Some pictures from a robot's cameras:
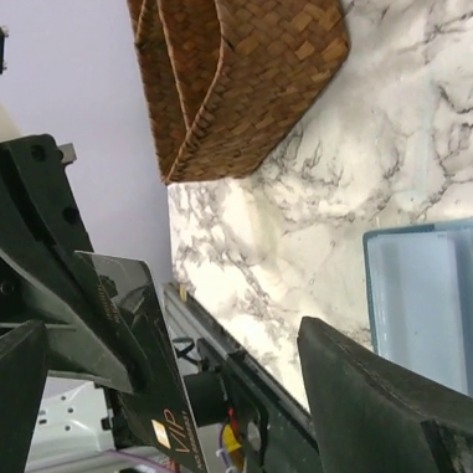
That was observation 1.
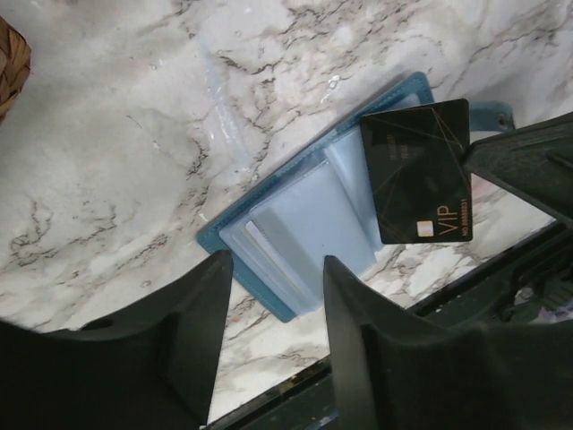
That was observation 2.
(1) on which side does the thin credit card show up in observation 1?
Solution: left
